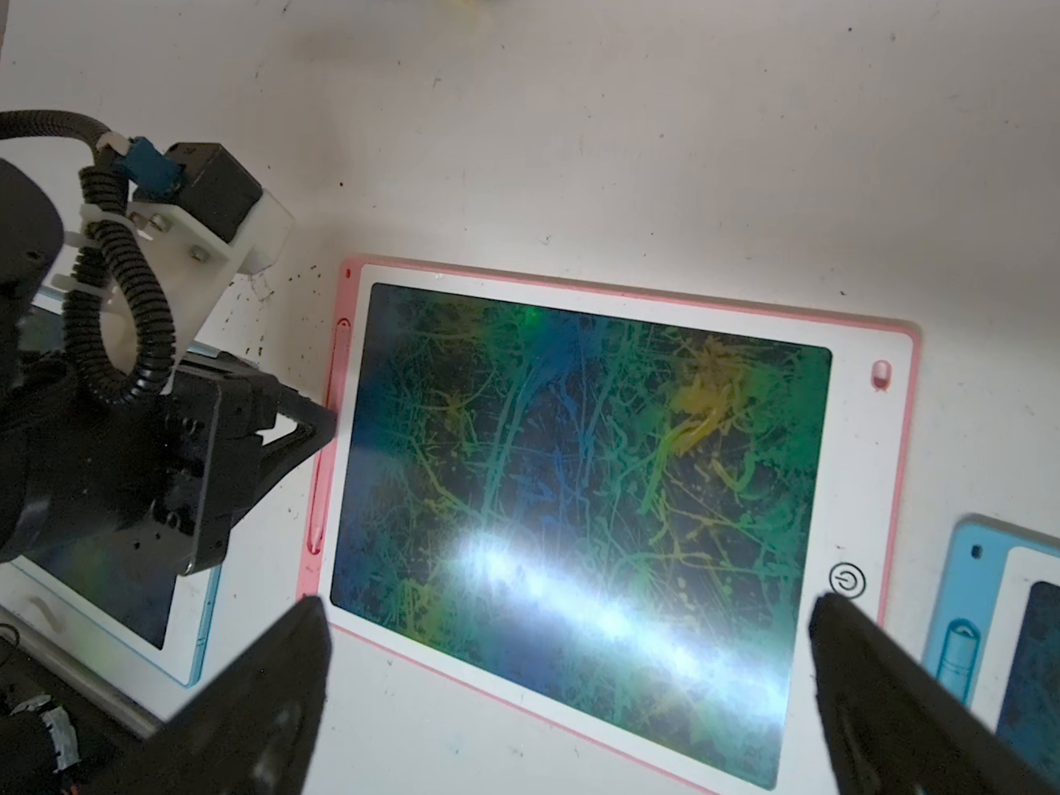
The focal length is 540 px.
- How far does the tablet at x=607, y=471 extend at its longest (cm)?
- 27.8 cm.
